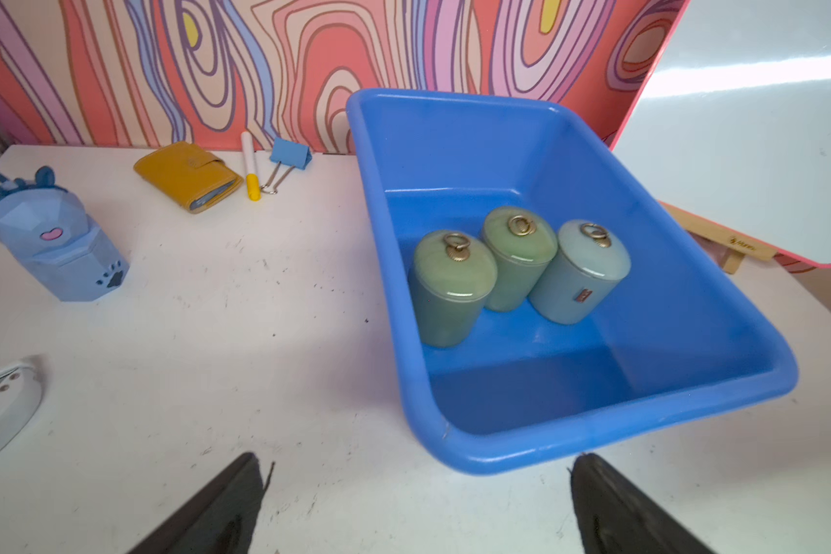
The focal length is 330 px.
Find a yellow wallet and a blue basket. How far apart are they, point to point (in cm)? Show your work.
Yellow wallet: at (182, 169), depth ~ 40.6 cm
Blue basket: at (542, 390), depth ~ 33.5 cm
Gap across the image ~ 48.2 cm
Depth gap = 40.6 - 33.5 = 7.1 cm
Distance = sqrt(gap across the image**2 + depth gap**2) = sqrt(48.2**2 + 7.1**2) = 48.7 cm
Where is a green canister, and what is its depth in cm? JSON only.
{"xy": [451, 276], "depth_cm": 28.2}
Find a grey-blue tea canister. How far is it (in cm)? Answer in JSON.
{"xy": [591, 264], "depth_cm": 32.3}
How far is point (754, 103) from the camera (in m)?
0.424
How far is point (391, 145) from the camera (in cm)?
42.9
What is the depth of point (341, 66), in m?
0.463
